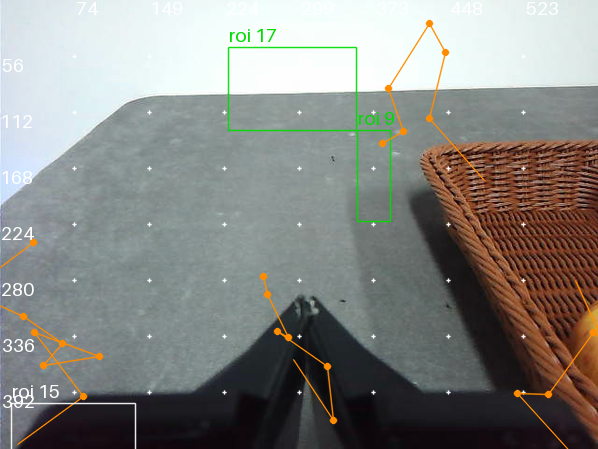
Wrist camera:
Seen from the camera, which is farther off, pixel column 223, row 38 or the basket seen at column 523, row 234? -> Pixel column 223, row 38.
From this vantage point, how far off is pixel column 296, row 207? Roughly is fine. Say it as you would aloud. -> Forty-two centimetres.
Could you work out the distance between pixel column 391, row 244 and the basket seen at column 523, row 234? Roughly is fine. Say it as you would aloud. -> Eleven centimetres.
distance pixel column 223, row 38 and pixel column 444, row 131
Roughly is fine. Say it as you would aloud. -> Thirty-eight centimetres.
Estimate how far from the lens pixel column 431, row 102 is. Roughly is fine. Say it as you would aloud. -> Sixty-eight centimetres.
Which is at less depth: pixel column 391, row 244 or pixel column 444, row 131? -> Pixel column 391, row 244.
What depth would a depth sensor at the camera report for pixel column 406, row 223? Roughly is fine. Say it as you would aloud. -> Thirty-nine centimetres.
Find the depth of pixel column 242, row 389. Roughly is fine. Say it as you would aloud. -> Eight centimetres.
